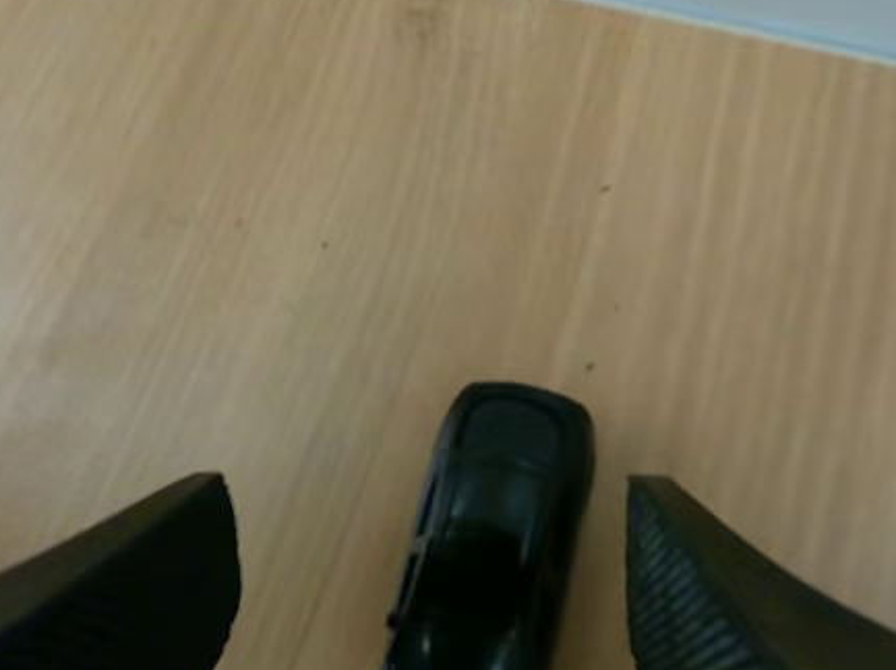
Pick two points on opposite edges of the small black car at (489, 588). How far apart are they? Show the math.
Physical size: about 2.6 cm
Edges: (404, 570), (562, 604)
Size in the image = sqrt((562 - 404)^2 + (604 - 570)^2) = 162 px
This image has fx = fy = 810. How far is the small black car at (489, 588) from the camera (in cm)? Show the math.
Distance = focal length * physical size / size in the image = 810 * 2.6 / 162 = 13.0 cm
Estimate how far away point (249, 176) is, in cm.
17.6
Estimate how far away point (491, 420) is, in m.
0.136
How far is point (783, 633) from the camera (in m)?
0.072
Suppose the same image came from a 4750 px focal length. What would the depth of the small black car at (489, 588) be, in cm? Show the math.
Distance = focal length * physical size / size in the image = 4750 * 2.6 / 162 = 76.2 cm
